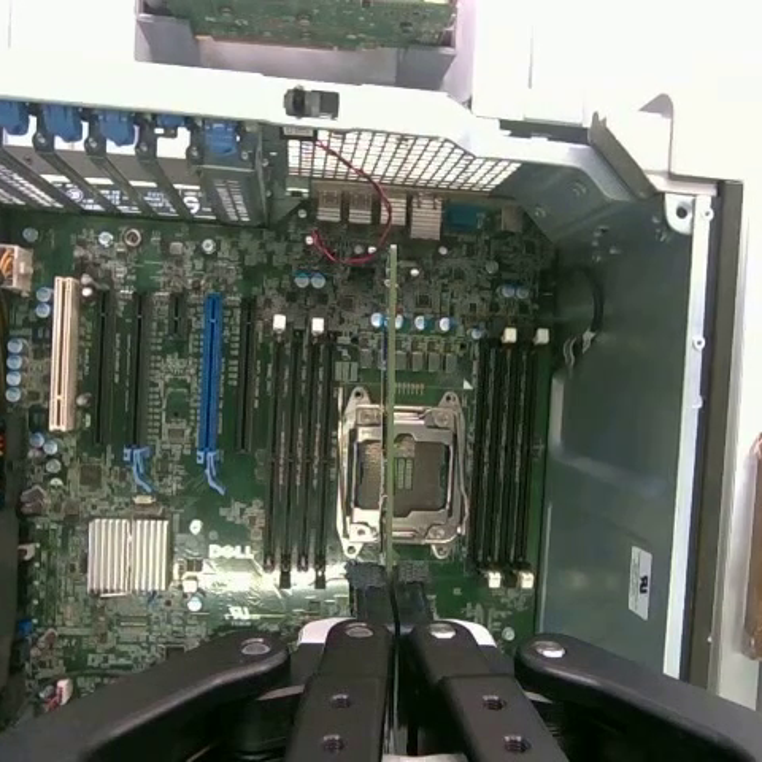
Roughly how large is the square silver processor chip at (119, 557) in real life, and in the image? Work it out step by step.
Real size ≈ 4.4 cm
Edge pixels: (89, 557), (167, 557)
Size in the image = 167 - 89 = 78 px
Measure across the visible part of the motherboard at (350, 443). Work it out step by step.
Real size ≈ 30.5 cm
Edge pixels: (29, 452), (545, 438)
Size in the image = sqrt((545 - 29)^2 + (452 - 438)^2) = 516 px
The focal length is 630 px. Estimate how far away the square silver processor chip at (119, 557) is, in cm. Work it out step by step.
Depth = focal length * real size / size in the image = 630 * 4.4 / 78 = 35.5 cm
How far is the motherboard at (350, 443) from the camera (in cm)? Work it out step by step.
Depth = focal length * real size / size in the image = 630 * 30.5 / 516 = 37.2 cm
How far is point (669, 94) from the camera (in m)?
0.24
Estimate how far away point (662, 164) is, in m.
0.24
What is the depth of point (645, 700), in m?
0.09
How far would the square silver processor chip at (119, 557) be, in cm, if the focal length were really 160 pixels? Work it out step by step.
Depth = focal length * real size / size in the image = 160 * 4.4 / 78 = 9.0 cm
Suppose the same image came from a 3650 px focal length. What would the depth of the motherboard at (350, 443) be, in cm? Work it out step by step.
Depth = focal length * real size / size in the image = 3650 * 30.5 / 516 = 215.7 cm
